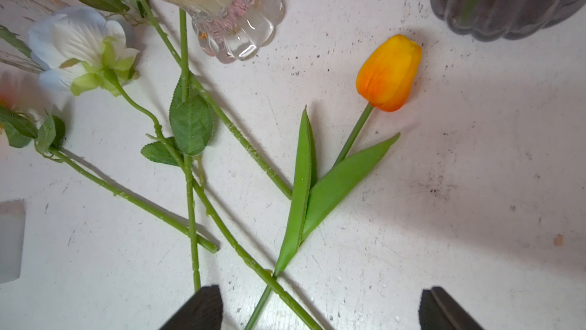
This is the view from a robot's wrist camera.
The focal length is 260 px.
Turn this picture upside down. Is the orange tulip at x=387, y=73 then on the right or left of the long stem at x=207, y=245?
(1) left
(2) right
(1)
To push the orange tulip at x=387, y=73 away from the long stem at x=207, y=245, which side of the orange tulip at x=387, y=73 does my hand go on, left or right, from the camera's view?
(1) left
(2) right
(1)
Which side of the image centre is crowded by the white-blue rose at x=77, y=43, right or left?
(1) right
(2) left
(2)
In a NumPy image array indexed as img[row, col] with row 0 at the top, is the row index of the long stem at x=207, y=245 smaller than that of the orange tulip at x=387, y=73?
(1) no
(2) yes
(1)
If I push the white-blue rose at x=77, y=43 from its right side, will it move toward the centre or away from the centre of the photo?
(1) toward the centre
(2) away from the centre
(2)
